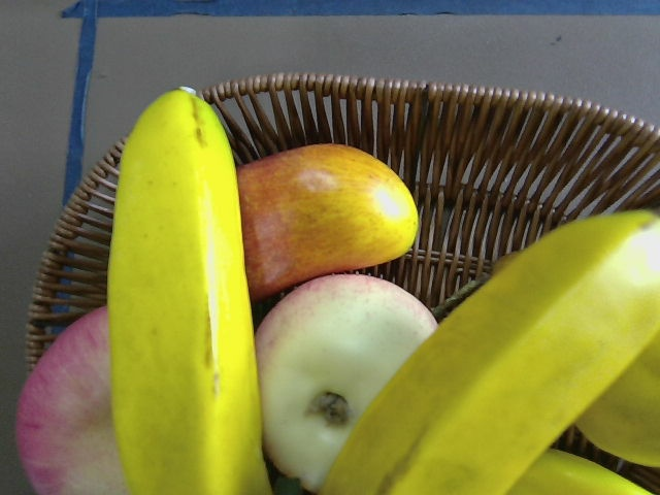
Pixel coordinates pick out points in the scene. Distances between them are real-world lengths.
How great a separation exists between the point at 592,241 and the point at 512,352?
0.03 metres

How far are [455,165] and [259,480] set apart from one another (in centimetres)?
14.7

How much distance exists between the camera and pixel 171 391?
131 mm

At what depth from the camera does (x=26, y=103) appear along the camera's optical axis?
0.27 meters

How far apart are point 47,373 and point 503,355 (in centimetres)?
15.2

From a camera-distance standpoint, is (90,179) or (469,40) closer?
(90,179)

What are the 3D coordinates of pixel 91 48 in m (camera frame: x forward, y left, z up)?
(0.259, 0.131, 0.108)

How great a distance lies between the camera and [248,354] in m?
0.14

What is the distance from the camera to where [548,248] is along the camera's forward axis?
0.12 metres

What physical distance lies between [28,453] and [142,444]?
0.06m

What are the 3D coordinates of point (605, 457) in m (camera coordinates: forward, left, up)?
(0.190, -0.110, -0.085)

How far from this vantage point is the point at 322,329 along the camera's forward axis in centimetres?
15.2

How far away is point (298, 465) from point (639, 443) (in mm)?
107

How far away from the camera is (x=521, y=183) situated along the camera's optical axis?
0.692ft

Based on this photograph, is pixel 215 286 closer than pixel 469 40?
Yes

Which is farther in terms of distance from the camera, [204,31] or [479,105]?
[204,31]

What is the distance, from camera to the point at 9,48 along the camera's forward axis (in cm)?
26.7

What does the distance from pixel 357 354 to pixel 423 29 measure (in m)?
0.17

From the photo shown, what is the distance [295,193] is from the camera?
173mm

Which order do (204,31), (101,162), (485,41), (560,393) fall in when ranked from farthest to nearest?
(204,31), (485,41), (101,162), (560,393)

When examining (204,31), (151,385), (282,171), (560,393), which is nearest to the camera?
(560,393)

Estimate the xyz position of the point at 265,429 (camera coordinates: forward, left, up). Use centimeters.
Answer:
(14.9, 2.1, -5.7)

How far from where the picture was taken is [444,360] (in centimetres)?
11.9
